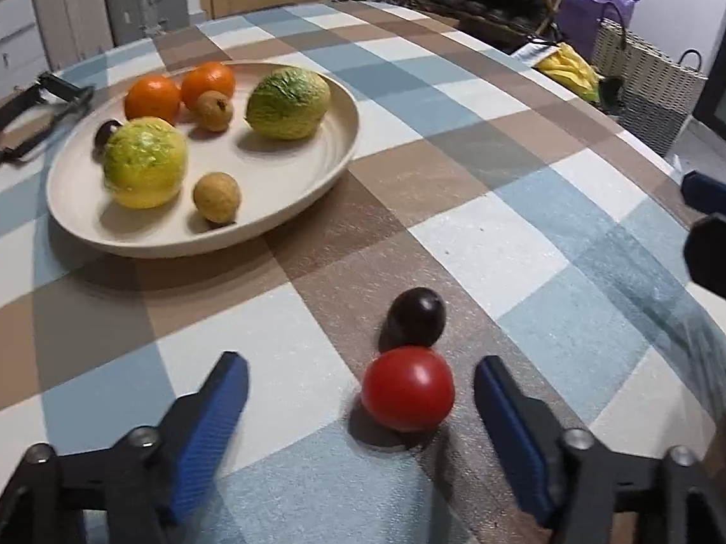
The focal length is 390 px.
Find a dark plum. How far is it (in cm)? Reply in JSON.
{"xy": [415, 317], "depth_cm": 16.1}
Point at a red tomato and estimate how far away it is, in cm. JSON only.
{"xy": [407, 387], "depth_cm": 13.1}
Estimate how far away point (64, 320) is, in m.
0.168
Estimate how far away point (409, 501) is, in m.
0.130
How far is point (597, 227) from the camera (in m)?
0.241
